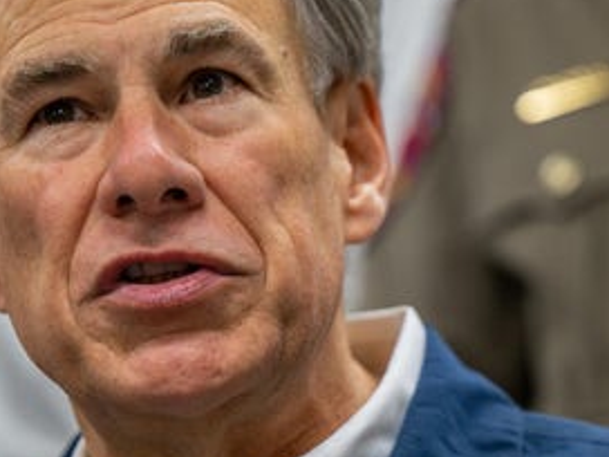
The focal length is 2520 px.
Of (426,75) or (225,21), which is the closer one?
(225,21)

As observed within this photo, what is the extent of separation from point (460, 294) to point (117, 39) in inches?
47.6

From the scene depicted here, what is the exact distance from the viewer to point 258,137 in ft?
6.86

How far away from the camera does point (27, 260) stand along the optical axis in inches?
83.8

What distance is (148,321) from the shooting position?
2.02 metres

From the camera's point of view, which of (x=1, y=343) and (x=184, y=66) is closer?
(x=184, y=66)

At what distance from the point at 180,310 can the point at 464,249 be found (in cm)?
128

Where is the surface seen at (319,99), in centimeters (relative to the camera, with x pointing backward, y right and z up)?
(-218, 1, 11)

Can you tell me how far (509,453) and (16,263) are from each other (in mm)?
448

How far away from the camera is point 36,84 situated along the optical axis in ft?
6.90

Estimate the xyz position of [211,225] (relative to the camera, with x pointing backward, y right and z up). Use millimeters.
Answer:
(-2030, -74, 3)

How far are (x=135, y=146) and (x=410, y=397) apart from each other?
1.12ft

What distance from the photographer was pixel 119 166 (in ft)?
6.64

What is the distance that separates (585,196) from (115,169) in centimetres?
120

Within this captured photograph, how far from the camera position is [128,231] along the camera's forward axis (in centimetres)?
203

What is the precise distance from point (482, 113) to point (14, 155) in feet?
3.97

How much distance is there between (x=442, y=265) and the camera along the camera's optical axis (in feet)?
10.7

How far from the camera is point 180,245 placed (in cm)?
201

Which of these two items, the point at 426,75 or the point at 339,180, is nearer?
the point at 339,180

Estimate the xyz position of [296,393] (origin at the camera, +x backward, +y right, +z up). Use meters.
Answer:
(-2.12, -0.01, -0.14)

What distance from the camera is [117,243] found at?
2.03m
